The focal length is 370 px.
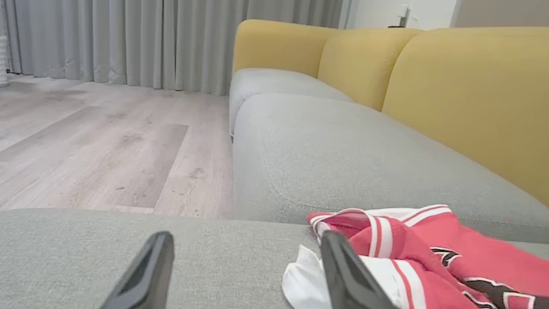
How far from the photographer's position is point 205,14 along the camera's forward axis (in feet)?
11.361

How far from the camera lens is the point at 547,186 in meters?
0.774

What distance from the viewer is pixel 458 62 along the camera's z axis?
1.182m

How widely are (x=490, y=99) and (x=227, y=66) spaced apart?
2865mm

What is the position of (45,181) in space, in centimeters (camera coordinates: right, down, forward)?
(-83.0, 9.3, 128.0)

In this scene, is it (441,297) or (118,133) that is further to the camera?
(118,133)

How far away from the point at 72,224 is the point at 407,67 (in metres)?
1.408

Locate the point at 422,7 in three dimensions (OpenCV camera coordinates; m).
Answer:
(0.763, -0.751, 2.103)

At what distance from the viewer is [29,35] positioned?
128.67 inches

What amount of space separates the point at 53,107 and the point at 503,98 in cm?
239.4

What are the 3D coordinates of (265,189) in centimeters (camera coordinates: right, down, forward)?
(-1.5, 6.2, 65.9)

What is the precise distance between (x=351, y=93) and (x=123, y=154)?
3.807ft

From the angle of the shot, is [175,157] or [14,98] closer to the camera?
[175,157]

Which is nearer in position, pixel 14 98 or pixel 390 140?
pixel 390 140

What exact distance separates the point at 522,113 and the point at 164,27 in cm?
315.2

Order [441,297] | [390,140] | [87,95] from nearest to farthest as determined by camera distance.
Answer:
[441,297] → [390,140] → [87,95]

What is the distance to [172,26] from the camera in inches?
135.62

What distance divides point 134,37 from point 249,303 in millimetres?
3579

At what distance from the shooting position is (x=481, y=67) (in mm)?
1072

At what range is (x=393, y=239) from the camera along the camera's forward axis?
0.306 meters

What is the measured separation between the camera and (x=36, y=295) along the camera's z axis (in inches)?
9.61

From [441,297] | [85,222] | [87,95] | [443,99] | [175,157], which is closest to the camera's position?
[441,297]

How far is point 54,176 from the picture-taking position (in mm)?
1331
